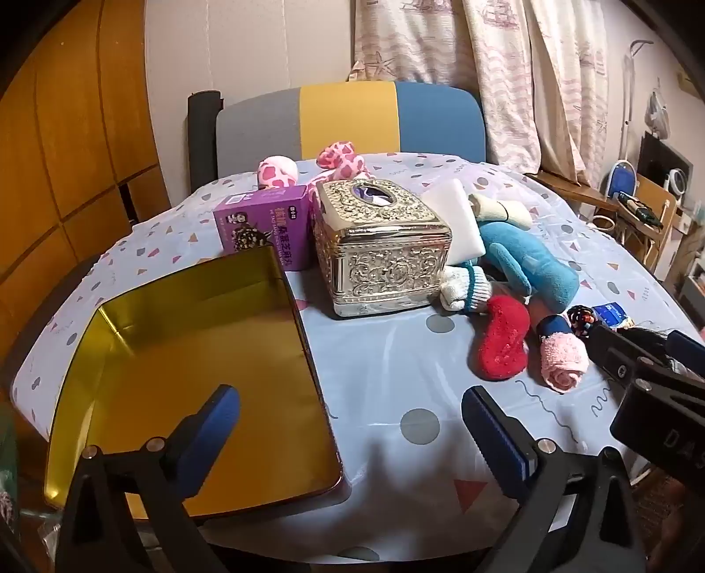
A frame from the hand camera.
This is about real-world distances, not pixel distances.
Point (441,308) and point (162,402) are 11.5 in apart.
The vector from point (499,237) to point (500,135) has a length of 37.8 in.
Point (500,135) appears at a camera distance of 32.3 in.
The range from the camera to point (499,237) is 10.2 in.
Seen from the camera, point (171,265) lies at a depth of 15.3 in.
In the comparison between point (205,352) and point (162,402), the closer to the camera is point (162,402).
From the viewpoint of this photo, point (468,444) is 6.4 in away.
